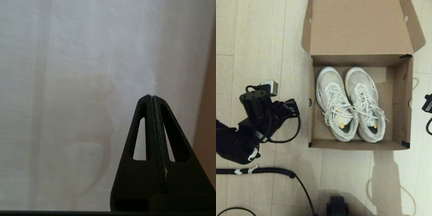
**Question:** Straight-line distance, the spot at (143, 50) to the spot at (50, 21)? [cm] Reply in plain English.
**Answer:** I get 7.9 centimeters.

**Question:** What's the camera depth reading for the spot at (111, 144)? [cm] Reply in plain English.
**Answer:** 19.0 centimeters, roughly.

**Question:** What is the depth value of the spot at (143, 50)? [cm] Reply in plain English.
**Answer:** The depth is 17.3 centimeters.

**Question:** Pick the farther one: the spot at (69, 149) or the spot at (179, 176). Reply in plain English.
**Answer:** The spot at (69, 149), by depth.

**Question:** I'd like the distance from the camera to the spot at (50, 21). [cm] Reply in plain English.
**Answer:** It's roughly 15.8 centimeters from the lens.

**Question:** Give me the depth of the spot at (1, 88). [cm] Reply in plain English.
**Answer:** 16.5 centimeters from the camera.

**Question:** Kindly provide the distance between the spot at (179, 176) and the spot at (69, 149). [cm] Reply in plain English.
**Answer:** Looks like 12.9 centimeters.

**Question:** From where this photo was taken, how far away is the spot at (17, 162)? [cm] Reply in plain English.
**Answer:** It's roughly 18.1 centimeters from the lens.

